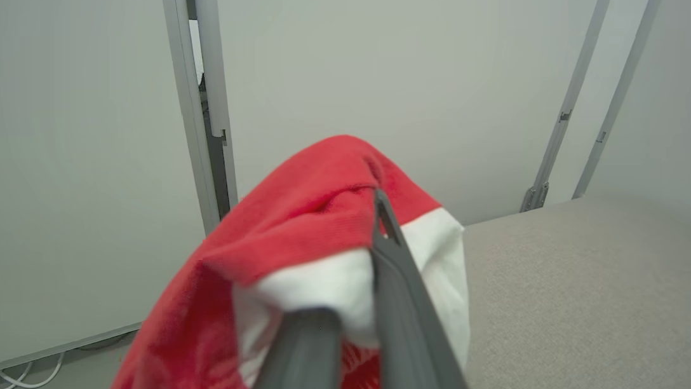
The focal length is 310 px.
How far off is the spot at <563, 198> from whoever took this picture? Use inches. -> It's about 42.5 in away.
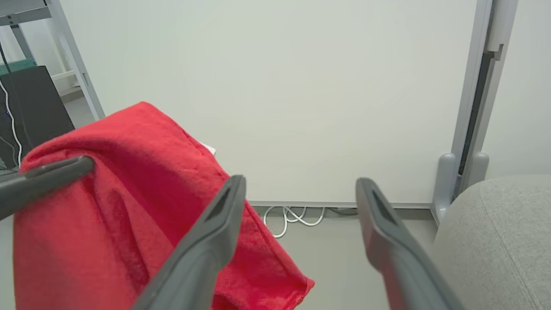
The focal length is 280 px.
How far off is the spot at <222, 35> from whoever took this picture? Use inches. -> It's about 26.8 in away.
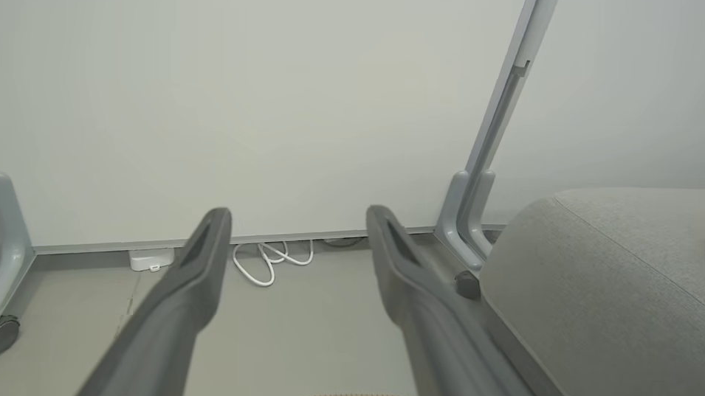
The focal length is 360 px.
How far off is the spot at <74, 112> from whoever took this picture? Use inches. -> It's about 21.5 in away.
